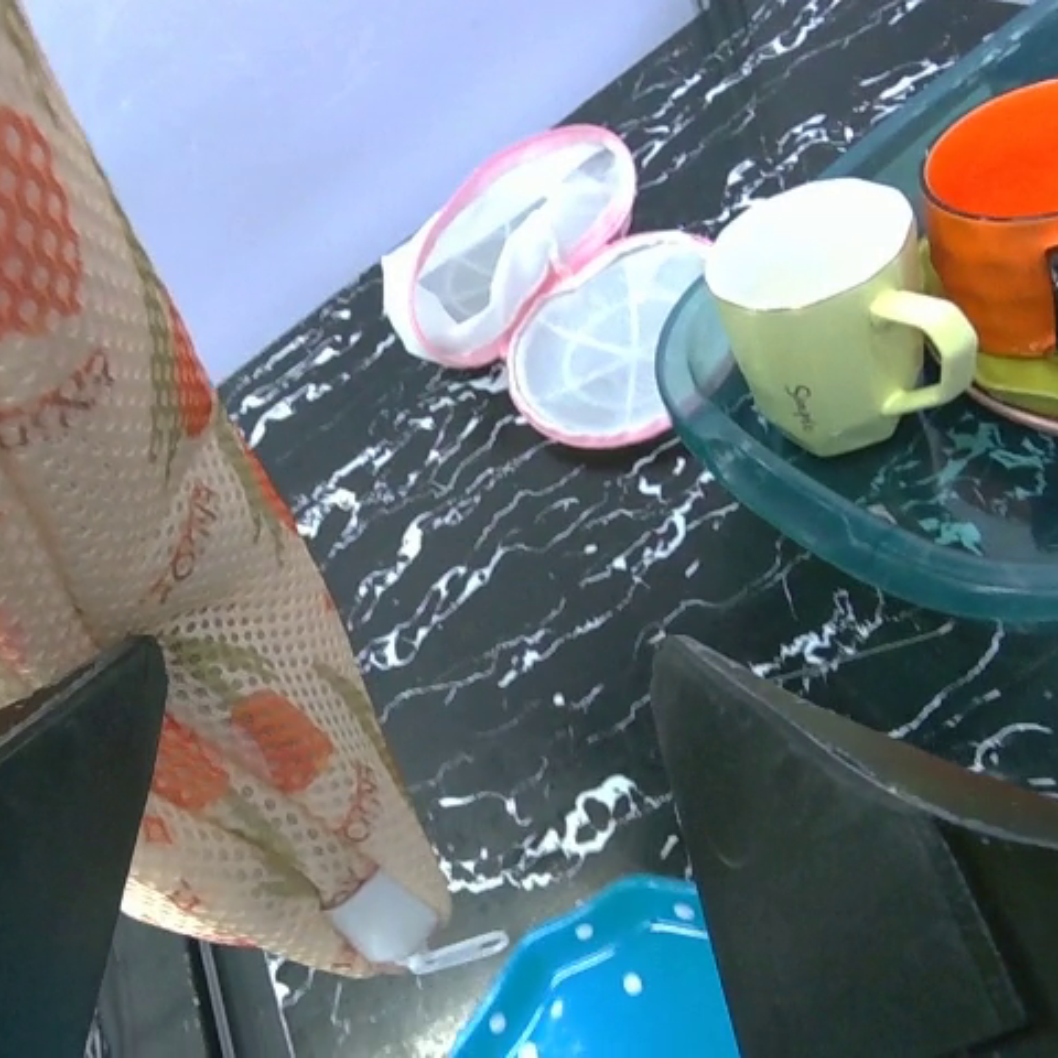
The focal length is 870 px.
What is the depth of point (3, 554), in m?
0.119
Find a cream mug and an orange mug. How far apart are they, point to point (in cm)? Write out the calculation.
Cream mug: at (816, 270), depth ≈ 35.8 cm
Orange mug: at (1017, 170), depth ≈ 35.8 cm
Gap in the image plane ≈ 9.5 cm
Depth gap = 35.8 - 35.8 = 0.0 cm
Distance = sqrt(gap in the image plane^2 + depth gap^2) = sqrt(9.5^2 + 0.0^2) = 9.5 cm
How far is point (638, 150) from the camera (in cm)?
67.4
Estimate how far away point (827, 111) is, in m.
0.591
